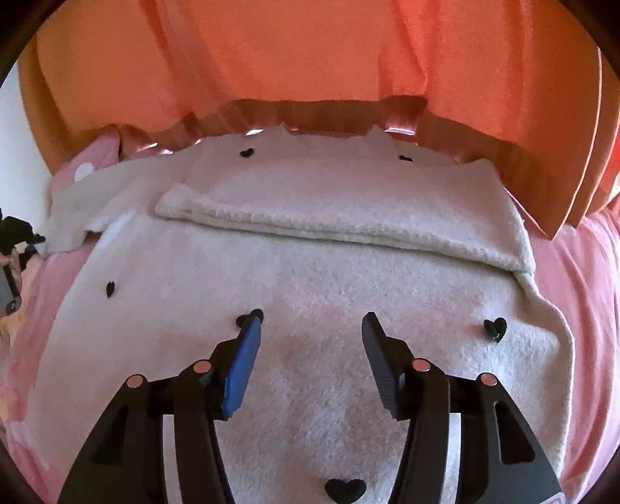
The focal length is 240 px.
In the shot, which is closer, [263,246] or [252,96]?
[263,246]

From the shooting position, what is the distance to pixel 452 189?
22.2 centimetres

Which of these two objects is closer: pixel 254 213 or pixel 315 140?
pixel 254 213

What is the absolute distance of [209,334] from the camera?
0.509ft

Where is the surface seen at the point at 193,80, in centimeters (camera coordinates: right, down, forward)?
(-15.6, -23.5, 22.4)

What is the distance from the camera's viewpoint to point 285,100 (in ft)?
0.867

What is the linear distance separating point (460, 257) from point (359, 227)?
0.308ft

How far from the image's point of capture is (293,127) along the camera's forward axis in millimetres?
298

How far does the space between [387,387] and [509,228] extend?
0.218 meters

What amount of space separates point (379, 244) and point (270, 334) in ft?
0.361

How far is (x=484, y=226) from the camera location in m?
0.185

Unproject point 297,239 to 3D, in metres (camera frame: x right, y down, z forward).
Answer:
(-0.010, -0.014, 0.197)

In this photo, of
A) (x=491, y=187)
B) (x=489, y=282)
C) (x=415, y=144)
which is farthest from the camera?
(x=415, y=144)

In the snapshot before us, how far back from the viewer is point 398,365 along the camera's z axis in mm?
75

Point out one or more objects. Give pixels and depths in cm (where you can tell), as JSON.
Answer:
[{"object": "orange curtain", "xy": [310, 54], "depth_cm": 20.5}, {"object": "small white fleece garment", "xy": [318, 271]}, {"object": "pink bedsheet", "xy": [581, 279]}]

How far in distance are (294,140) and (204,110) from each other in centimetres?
14.1

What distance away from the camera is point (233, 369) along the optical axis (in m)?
0.074

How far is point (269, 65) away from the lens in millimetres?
222
